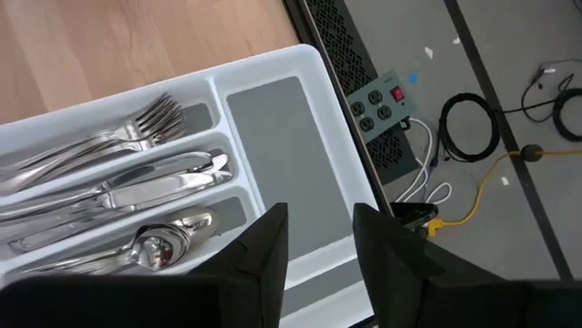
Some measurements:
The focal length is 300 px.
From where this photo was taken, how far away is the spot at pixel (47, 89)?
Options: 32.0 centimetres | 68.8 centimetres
32.0 centimetres

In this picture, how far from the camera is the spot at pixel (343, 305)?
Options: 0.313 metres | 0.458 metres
0.313 metres

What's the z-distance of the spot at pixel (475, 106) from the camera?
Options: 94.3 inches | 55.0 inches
55.0 inches

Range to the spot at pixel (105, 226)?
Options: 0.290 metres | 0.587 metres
0.290 metres

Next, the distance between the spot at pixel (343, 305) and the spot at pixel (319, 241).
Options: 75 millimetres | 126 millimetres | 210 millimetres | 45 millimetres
75 millimetres

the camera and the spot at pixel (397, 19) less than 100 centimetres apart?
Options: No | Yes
No

